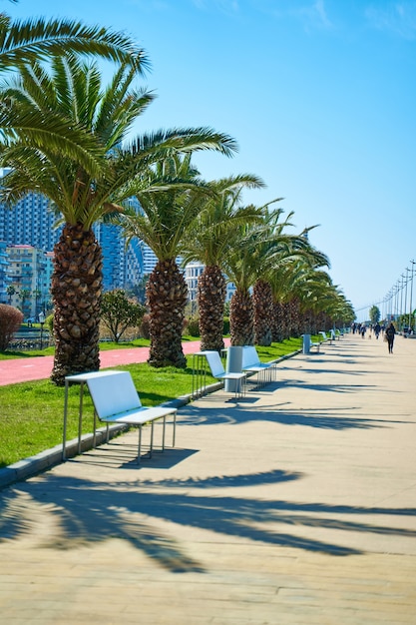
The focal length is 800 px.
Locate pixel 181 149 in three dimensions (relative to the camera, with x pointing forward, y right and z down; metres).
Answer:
(16.69, -0.56, -3.38)

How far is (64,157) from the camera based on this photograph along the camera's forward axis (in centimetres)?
1458

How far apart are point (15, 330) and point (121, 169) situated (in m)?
13.6

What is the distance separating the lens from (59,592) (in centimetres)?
461

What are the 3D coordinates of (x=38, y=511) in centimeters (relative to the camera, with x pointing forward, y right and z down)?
(654, -138, 162)

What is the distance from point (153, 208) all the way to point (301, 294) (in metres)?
44.4

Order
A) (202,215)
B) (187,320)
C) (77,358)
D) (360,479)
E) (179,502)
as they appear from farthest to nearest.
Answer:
(187,320), (202,215), (77,358), (360,479), (179,502)

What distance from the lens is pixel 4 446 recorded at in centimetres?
899

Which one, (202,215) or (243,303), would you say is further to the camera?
(243,303)

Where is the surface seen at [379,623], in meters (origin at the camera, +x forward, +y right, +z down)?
(4.23, 0.90, 1.63)

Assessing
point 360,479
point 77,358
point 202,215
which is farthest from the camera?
point 202,215

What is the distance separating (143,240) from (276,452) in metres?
13.8

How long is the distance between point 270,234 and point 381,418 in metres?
25.0

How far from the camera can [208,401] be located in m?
15.8

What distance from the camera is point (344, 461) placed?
9.26 meters

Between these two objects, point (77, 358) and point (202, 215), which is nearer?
point (77, 358)

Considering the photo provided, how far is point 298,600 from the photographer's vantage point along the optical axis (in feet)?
15.0

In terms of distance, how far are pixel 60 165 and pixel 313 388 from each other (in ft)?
27.7

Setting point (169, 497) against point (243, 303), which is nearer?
point (169, 497)

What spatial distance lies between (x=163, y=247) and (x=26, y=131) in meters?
11.8

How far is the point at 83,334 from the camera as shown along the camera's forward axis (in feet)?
51.8

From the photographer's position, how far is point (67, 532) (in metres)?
5.91

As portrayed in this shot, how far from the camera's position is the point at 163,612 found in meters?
4.33
